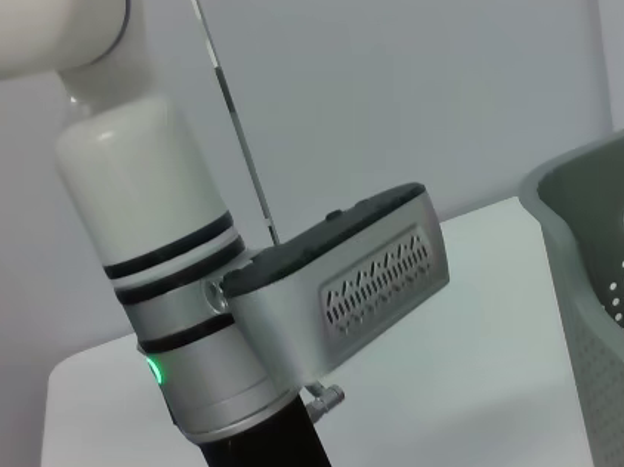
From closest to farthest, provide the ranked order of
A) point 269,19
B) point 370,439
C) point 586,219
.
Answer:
point 586,219, point 370,439, point 269,19

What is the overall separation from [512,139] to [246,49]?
0.903 ft

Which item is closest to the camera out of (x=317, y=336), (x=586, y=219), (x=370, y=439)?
(x=317, y=336)

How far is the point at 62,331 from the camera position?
83.4cm

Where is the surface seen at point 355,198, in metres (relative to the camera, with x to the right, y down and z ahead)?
(0.041, -0.033, 0.847)

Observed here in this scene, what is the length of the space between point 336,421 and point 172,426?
0.454ft

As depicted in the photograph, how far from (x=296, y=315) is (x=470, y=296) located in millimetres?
407

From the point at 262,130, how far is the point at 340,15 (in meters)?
0.12

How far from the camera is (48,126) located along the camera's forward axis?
75.7cm

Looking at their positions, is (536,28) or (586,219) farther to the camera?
(536,28)

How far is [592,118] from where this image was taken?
872mm

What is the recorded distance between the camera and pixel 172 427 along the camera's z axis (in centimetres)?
69.6

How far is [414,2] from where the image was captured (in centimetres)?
78.3

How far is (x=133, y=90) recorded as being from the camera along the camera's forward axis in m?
0.39

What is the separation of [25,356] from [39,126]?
22.0cm

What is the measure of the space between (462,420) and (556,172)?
21.1cm

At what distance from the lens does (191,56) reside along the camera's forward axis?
0.76 metres

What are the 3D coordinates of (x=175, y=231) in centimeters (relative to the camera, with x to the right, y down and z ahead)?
(-5.7, -0.1, 37.9)

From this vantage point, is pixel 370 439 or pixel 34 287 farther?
pixel 34 287

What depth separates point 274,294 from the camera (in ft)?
1.14

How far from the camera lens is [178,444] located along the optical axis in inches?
26.57

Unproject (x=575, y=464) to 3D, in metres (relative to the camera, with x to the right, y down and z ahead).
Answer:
(0.158, 0.138, 0.534)

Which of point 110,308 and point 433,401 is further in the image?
point 110,308
